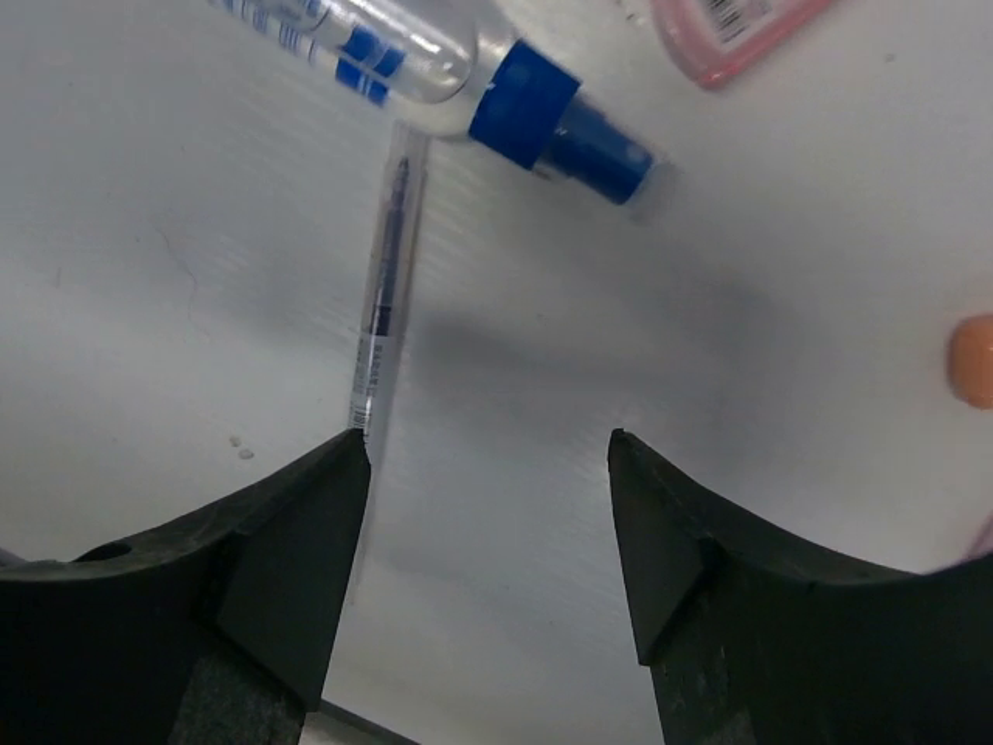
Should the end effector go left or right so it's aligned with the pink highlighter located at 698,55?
right

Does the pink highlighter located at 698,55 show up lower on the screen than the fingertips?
no

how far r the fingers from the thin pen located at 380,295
5.1 cm

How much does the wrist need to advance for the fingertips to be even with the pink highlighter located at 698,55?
5.4 cm

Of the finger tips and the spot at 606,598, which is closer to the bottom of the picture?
the spot at 606,598

